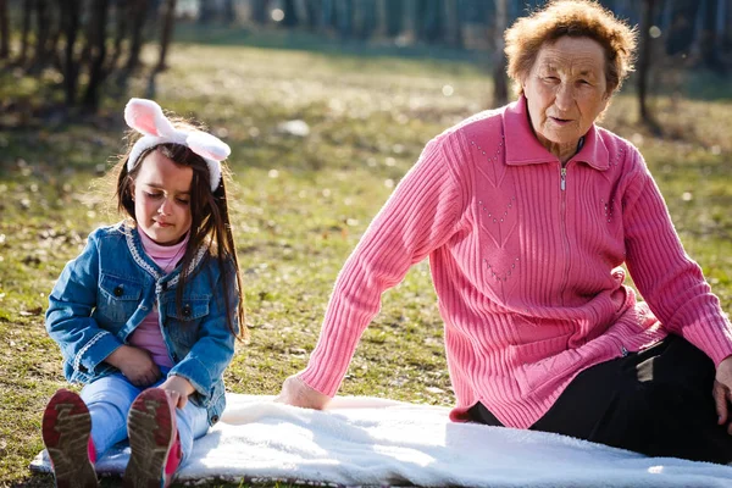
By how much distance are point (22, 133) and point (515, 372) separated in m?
7.57

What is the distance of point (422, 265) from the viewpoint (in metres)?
6.55

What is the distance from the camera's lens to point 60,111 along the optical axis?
35.9 ft

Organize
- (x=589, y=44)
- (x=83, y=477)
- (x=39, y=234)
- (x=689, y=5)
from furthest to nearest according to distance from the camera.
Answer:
(x=689, y=5) > (x=39, y=234) > (x=589, y=44) > (x=83, y=477)

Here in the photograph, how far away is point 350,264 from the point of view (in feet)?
11.4

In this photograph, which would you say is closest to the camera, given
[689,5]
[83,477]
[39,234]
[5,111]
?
[83,477]

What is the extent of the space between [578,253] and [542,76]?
600 millimetres

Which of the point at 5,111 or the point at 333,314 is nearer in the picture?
the point at 333,314

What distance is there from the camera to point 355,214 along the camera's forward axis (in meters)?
7.84

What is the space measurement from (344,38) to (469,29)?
335 cm

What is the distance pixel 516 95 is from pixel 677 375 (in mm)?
1105

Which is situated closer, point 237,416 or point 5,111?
point 237,416

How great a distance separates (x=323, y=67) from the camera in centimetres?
1966

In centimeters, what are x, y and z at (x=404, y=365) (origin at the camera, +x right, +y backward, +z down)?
(17, -456, 55)

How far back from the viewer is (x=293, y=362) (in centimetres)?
441

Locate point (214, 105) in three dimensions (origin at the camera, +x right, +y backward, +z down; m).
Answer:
(-1.92, -12.73, -1.75)

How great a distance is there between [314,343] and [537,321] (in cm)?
157

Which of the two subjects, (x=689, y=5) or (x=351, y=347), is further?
(x=689, y=5)

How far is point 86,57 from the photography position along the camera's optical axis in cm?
1146

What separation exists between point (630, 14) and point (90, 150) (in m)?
17.9

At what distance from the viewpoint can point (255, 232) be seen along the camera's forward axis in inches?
274

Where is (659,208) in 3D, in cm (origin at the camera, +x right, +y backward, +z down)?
(104, -356, -13)

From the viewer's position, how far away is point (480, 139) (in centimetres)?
339
